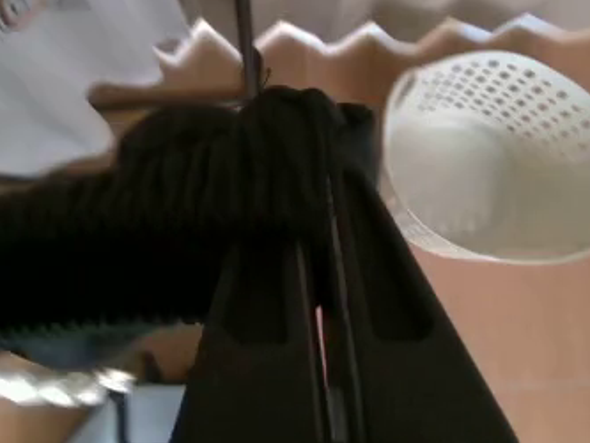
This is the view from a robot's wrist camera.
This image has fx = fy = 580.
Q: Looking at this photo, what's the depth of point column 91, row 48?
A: 84.7cm
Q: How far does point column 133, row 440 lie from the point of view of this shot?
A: 100.8cm
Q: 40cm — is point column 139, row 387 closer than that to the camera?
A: Nope
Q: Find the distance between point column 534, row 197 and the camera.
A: 124.0cm
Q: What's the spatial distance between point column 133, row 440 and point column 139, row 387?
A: 8.9cm
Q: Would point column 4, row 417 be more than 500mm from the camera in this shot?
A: Yep
